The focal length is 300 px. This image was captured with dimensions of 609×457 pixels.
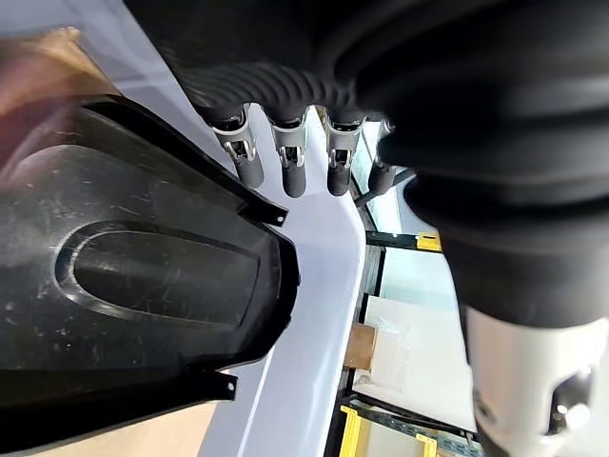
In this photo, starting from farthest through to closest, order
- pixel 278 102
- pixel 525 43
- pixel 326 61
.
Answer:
pixel 278 102 > pixel 326 61 > pixel 525 43

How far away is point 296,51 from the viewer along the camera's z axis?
64 mm

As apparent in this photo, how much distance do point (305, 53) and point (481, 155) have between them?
0.134 feet

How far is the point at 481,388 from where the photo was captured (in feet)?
0.263

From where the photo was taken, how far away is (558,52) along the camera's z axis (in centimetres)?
4.0

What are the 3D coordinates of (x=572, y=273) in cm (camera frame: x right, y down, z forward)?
(4.7, 0.5, 5.4)

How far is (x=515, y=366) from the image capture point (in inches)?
2.71

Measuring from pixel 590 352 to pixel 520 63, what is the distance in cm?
6.0

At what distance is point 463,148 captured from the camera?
53mm

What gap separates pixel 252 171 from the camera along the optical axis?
159 mm

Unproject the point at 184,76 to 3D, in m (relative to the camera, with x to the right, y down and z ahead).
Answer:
(-0.034, -0.045, 0.080)

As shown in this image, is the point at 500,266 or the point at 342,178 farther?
the point at 342,178

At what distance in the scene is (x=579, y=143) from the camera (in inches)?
1.82

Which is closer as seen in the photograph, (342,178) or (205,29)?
(205,29)

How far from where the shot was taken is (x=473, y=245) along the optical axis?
0.061 metres

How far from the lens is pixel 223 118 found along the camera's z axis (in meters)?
0.108

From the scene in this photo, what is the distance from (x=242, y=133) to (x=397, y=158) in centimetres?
8.3

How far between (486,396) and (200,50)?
4.44 inches

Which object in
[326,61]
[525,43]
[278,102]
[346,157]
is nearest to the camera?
[525,43]

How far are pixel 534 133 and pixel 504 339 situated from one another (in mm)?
45

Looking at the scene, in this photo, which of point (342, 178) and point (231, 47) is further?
point (342, 178)

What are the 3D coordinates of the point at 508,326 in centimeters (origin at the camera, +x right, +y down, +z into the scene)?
(4.3, 1.8, 6.6)
